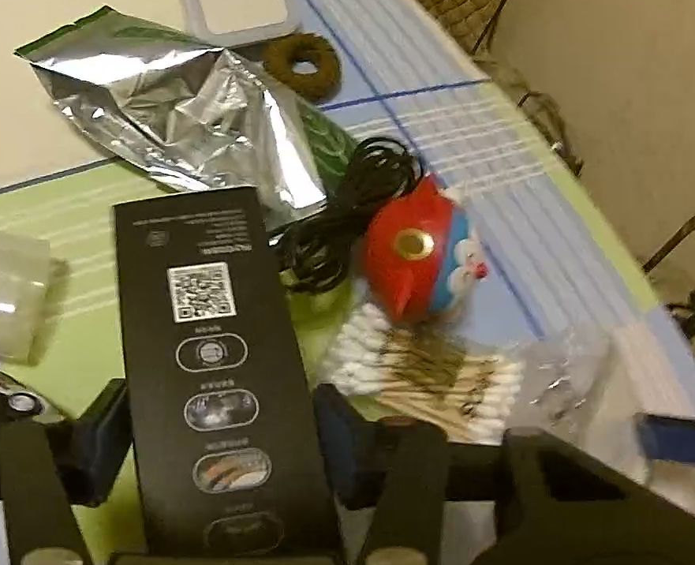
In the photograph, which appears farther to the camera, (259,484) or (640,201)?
(640,201)

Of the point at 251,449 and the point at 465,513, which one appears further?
the point at 465,513

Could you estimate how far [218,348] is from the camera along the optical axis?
0.461ft

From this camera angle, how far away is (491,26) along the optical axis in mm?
902

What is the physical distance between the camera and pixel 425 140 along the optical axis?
0.316 metres

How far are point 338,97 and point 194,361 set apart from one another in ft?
0.726

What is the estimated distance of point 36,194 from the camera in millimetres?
240

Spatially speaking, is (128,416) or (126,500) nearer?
(128,416)

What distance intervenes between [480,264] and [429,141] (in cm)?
13.0

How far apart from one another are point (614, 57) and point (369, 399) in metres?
0.754

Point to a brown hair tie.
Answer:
[304,65]

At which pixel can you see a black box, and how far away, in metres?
(221,360), 0.139 metres

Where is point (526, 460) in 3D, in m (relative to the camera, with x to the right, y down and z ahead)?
(0.030, 0.028, 0.089)

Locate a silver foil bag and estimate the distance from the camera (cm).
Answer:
(184, 116), 24.7 cm

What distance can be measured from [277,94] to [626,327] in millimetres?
211

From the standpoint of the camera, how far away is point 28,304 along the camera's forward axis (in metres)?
0.197

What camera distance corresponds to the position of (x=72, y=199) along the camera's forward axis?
0.243 meters

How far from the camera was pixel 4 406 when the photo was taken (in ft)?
0.539

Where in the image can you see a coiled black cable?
[342, 218]

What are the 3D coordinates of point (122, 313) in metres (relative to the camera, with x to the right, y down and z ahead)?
(-0.056, 0.008, 0.139)

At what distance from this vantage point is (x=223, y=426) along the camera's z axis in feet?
0.421
